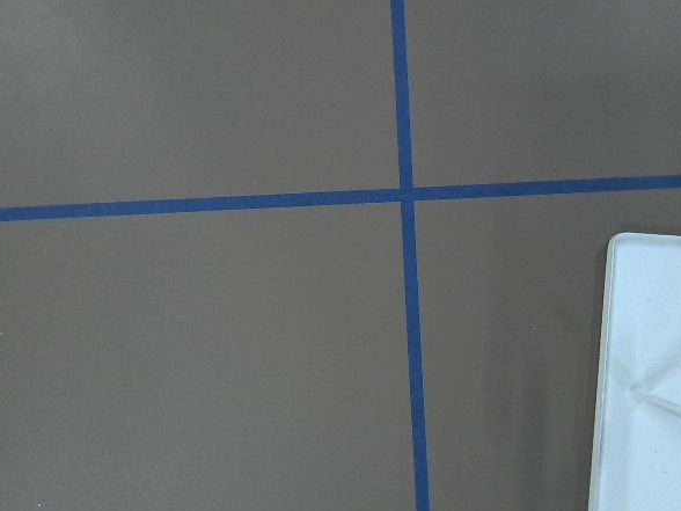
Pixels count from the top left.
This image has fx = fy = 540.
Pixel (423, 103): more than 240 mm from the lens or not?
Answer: Yes.
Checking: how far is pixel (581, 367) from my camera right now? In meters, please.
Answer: 0.403 m.
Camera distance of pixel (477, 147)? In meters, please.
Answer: 0.405 m.
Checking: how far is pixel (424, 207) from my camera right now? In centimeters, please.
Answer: 40.5 cm.
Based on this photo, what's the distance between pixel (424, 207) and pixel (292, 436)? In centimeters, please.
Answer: 19.9 cm.
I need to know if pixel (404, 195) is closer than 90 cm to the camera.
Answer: Yes.
